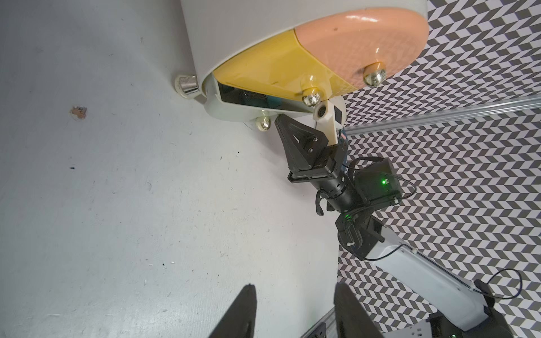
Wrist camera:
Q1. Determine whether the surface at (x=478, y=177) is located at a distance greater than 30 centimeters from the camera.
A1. yep

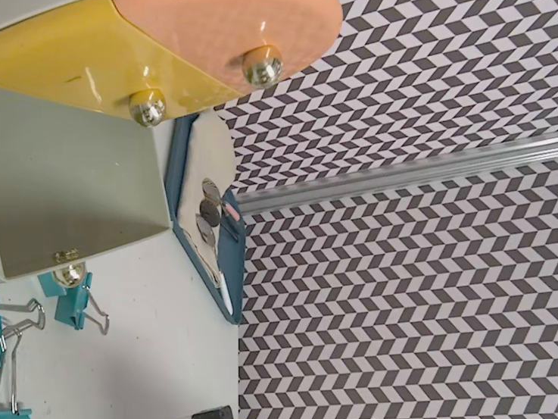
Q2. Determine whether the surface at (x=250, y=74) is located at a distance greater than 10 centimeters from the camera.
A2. yep

